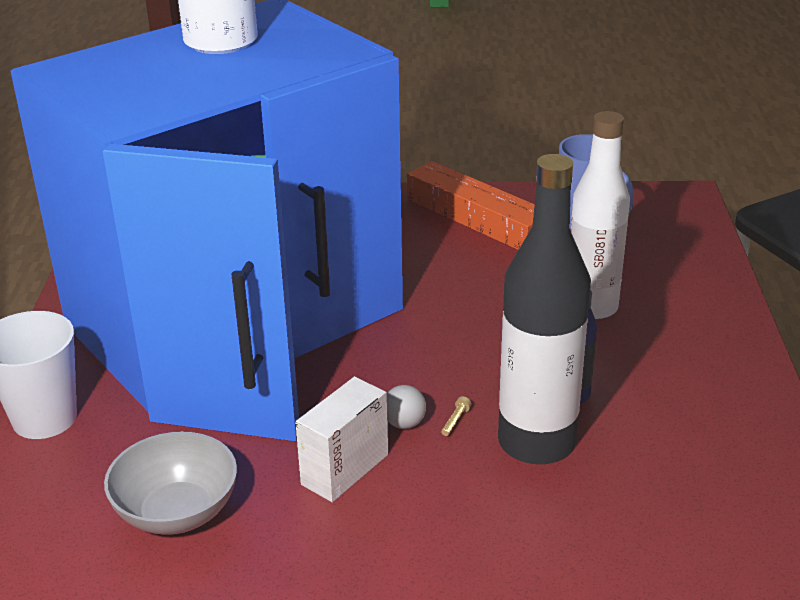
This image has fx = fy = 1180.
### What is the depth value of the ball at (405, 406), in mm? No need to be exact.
1135 mm from the camera.

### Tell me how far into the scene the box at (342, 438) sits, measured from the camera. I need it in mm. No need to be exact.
The camera is 1053 mm from the box at (342, 438).

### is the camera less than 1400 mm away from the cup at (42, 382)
yes

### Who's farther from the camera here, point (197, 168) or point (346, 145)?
That would be point (346, 145).

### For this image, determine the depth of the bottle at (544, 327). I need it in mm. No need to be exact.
It's about 1027 mm away.

